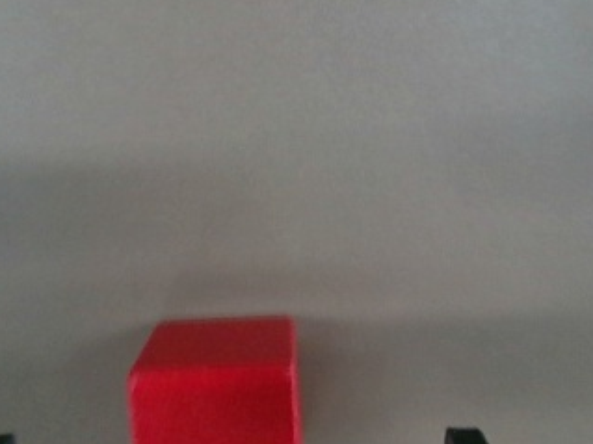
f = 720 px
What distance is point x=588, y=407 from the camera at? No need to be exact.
10 in
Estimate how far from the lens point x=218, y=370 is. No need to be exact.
8 in
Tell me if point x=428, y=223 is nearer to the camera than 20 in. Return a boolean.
True
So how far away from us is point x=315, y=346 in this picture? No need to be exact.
10 in
